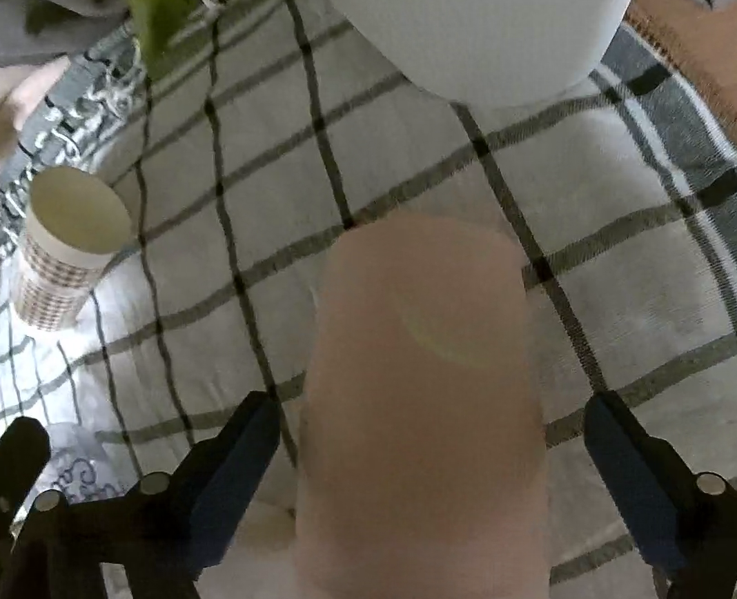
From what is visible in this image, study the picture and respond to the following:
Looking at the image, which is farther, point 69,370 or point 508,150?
point 69,370

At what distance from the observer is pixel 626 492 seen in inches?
2.96

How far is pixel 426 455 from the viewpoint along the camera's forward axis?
0.288 ft

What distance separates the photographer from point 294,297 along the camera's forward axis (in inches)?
7.01

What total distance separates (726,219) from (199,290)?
0.232 m

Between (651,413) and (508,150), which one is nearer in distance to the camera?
(651,413)

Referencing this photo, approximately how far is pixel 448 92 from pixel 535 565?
0.553 ft

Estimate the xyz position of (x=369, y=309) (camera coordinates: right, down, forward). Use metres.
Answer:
(0.000, 0.002, 0.104)

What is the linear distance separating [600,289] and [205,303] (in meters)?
0.173

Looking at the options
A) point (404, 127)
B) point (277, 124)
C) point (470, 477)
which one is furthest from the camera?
point (277, 124)

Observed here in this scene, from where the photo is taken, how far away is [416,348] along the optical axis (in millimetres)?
96

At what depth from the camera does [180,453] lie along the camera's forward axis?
0.637 ft

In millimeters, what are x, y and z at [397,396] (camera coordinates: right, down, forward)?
(6, 22, 94)

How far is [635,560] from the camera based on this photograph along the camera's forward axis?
111 millimetres

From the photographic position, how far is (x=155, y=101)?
0.243 m

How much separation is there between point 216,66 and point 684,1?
0.270 meters

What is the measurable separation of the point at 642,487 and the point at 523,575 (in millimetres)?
36

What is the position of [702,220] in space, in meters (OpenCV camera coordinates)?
(0.120, -0.028, 0.117)

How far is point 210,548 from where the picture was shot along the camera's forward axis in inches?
2.79

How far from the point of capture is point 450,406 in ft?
0.298

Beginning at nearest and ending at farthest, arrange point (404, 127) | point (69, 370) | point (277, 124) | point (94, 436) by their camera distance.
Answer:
point (404, 127)
point (277, 124)
point (94, 436)
point (69, 370)

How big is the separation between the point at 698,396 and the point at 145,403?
25.7cm
